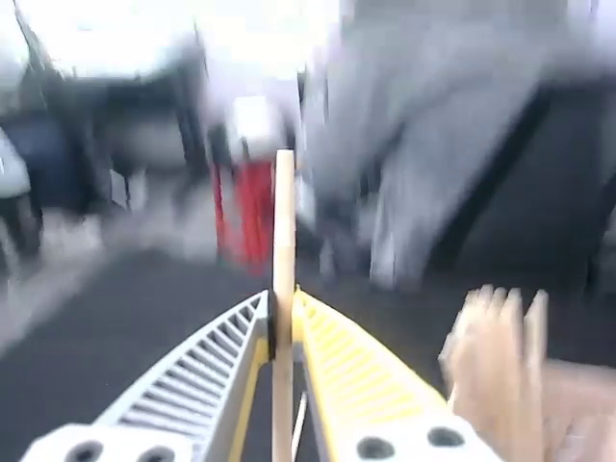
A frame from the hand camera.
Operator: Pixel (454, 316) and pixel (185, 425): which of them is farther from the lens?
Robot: pixel (454, 316)
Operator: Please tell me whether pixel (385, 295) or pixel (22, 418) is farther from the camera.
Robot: pixel (385, 295)
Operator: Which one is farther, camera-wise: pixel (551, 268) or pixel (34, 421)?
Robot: pixel (551, 268)
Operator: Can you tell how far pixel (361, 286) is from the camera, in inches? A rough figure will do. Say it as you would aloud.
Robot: twenty-three inches
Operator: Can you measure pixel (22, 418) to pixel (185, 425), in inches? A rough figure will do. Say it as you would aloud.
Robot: eighteen inches
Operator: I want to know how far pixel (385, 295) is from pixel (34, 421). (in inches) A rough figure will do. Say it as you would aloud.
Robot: sixteen inches
